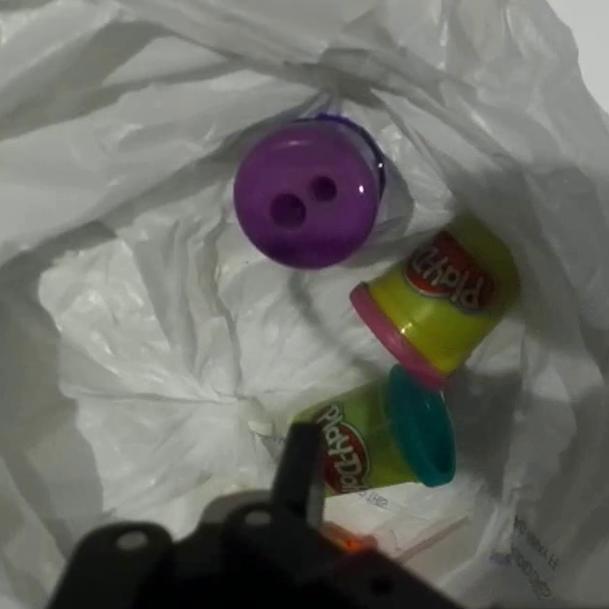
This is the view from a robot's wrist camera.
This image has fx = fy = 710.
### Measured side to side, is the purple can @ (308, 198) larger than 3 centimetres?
Yes.

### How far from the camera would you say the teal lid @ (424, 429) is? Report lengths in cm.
Around 26 centimetres.

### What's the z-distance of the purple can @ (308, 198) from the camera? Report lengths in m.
I'd estimate 0.22 metres.

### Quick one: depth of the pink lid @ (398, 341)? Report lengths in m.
Roughly 0.24 metres.

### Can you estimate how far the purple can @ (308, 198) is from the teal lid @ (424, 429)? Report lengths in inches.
Somewhere around 4 inches.

